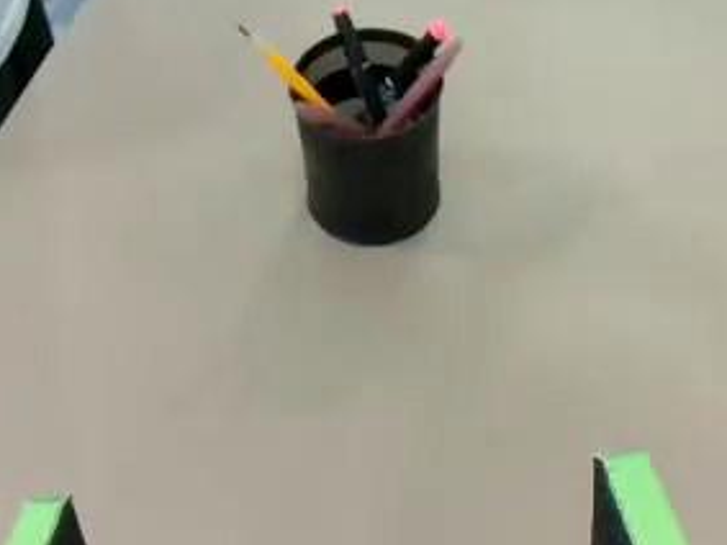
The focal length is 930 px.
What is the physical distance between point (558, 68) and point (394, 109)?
20.2 cm

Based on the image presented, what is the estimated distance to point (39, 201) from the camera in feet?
1.916

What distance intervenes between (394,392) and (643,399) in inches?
5.40

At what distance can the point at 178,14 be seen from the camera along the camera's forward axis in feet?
2.210

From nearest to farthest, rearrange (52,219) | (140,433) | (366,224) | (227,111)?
(140,433) < (366,224) < (52,219) < (227,111)

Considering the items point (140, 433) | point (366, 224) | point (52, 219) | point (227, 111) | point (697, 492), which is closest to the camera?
point (697, 492)

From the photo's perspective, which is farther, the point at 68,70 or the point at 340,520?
the point at 68,70

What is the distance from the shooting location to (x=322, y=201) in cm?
53.7

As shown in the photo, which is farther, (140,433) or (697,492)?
(140,433)

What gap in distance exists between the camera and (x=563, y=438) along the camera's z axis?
48.5 centimetres

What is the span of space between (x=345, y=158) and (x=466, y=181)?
0.113 metres

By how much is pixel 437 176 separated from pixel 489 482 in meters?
0.184

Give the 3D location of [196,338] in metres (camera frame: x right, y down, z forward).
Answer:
(-0.095, 0.038, 0.527)

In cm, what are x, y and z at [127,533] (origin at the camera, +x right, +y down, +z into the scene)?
(-12.3, 13.8, 46.7)

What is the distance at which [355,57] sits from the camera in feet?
1.610

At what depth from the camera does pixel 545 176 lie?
578mm

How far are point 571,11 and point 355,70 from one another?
240 mm

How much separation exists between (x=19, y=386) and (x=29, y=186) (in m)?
0.147

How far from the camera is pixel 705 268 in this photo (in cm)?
53.7

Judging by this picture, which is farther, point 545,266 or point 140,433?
point 545,266

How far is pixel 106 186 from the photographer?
589 mm

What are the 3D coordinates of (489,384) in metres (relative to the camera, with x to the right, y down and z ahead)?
(0.069, 0.061, 0.504)

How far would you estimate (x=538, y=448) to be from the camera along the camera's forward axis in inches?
19.02
